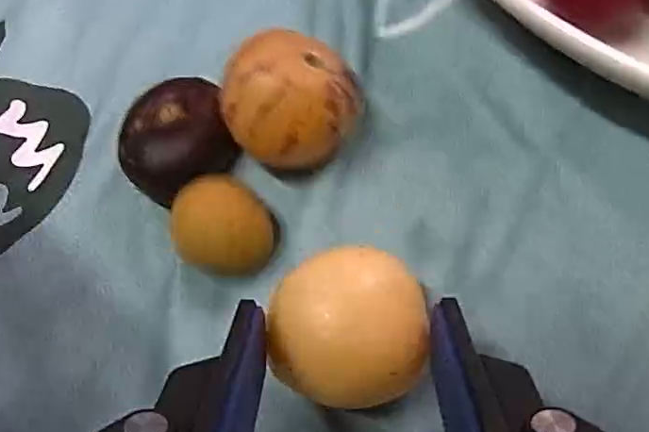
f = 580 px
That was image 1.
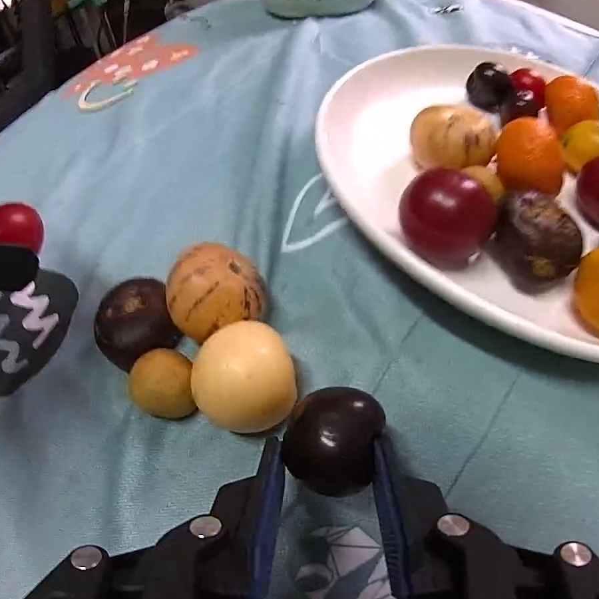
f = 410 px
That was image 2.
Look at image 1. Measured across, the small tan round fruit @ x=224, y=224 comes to 1.2 inches.
